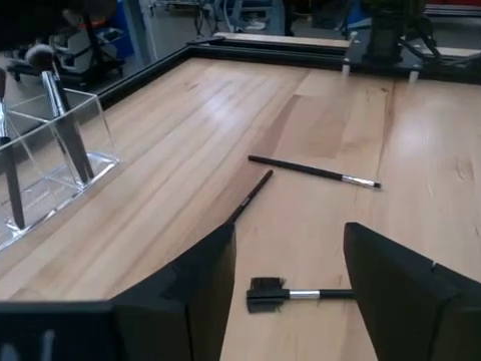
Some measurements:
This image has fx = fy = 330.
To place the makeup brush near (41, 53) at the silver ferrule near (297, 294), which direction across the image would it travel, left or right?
right
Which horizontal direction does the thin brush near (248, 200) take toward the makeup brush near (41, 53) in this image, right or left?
left
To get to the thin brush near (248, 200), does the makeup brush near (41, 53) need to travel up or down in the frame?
down
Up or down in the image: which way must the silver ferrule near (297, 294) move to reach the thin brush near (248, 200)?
up
